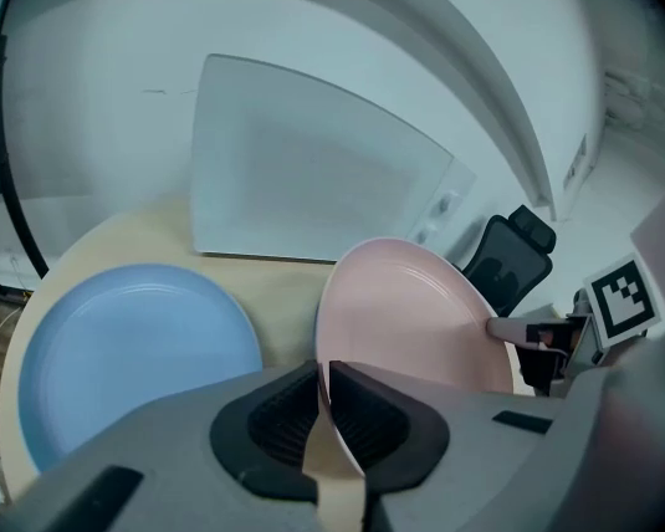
Query: In this picture, how far from the camera is the spot at pixel (417,272)?
Result: That's 21.3 cm.
Query: Do you have the pink plate in sight? Answer yes or no.
Result: yes
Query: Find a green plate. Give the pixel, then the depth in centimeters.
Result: This image doesn't seem to have a green plate in it.
Query: The spot at pixel (300,106) — depth?
Result: 15.8 cm, roughly.
